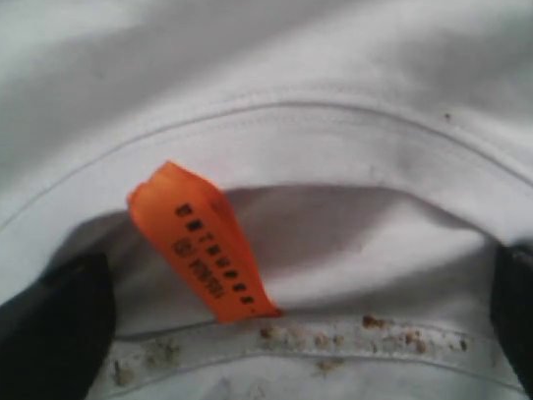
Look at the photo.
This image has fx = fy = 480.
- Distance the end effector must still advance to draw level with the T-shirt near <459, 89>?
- 0.008 m
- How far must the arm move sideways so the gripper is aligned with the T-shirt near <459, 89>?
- 0.036 m right
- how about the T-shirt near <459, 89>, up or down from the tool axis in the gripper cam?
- up
